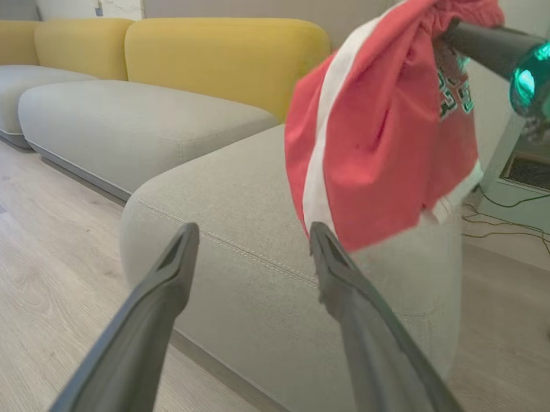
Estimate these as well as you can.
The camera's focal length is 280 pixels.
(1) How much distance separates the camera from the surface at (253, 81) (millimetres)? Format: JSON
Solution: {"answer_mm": 1150}
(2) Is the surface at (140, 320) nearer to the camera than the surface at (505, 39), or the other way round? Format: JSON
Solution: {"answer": "surface at (140, 320)"}
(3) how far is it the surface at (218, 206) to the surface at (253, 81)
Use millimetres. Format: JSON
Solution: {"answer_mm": 885}
